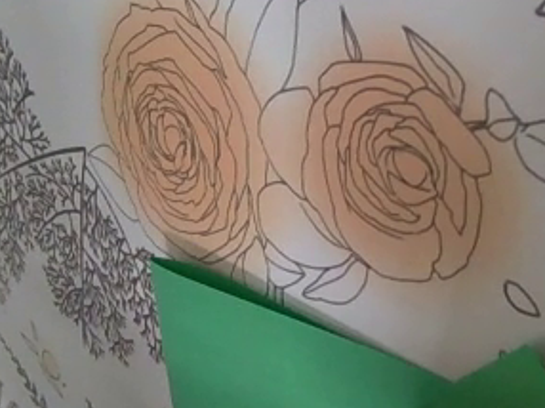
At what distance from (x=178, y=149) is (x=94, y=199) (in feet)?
0.105

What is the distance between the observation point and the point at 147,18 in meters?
0.110

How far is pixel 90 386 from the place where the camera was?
0.556 feet

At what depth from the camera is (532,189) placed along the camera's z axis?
0.069 meters

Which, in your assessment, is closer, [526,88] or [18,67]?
[526,88]

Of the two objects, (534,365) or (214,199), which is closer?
(534,365)

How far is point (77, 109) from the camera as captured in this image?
0.135m

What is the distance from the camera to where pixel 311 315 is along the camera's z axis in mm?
101

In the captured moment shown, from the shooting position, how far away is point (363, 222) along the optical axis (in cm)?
8.8

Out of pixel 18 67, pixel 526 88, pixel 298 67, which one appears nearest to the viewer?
pixel 526 88

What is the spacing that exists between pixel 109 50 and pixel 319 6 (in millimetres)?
48

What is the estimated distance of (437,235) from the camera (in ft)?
0.262

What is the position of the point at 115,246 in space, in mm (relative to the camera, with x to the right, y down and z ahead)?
(-27, 7, 139)

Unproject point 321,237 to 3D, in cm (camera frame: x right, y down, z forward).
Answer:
(0.6, 0.4, 9.5)

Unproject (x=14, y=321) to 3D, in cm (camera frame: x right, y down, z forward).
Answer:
(-6.1, 2.8, 19.3)

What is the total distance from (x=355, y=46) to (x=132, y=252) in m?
0.068

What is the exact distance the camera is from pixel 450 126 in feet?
0.243

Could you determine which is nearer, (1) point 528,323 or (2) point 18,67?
(1) point 528,323

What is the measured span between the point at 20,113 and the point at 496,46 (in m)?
0.110

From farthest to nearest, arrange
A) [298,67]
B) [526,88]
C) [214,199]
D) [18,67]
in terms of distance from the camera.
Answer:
[18,67]
[214,199]
[298,67]
[526,88]

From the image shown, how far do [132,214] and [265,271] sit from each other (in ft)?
0.110

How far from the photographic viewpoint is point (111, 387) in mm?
161
